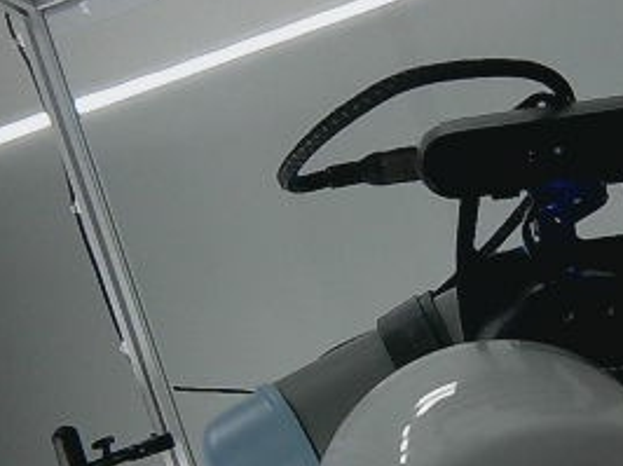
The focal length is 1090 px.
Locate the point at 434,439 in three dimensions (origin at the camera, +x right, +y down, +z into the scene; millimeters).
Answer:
(22, 37, 193)

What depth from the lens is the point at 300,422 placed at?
0.45m

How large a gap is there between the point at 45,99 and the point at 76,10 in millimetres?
143

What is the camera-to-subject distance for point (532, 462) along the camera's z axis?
172mm

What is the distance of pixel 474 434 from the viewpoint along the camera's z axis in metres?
0.18

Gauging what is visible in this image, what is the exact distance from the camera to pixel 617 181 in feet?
1.09

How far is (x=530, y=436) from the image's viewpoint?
0.17 metres

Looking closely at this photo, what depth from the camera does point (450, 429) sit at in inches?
7.66

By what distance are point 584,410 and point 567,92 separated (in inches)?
6.96

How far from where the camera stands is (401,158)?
361mm

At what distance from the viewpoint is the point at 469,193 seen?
0.33 metres

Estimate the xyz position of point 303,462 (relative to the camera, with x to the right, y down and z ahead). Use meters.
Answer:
(-0.003, 0.093, 0.445)

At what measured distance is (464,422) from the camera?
0.19 meters

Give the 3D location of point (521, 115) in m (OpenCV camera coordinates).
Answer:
(0.065, -0.037, 0.335)
